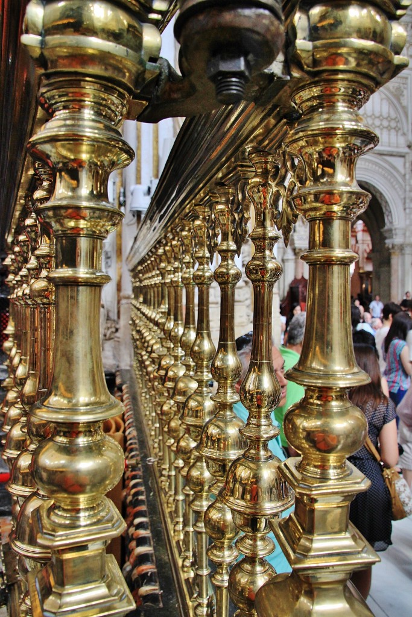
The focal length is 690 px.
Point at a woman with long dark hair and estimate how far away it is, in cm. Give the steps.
Pixel: (365, 463)
Opposite edges: (365, 598), (373, 348)
Apparent size = √((373 − 365)² + (598 − 348)²) = 250 px
True size ≈ 139.7 cm
Distance = focal length × true size / apparent size = 690 × 139.7 / 250 = 385.6 cm
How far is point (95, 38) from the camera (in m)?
1.456
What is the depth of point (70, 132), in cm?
149.2
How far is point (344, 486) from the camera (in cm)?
158.3
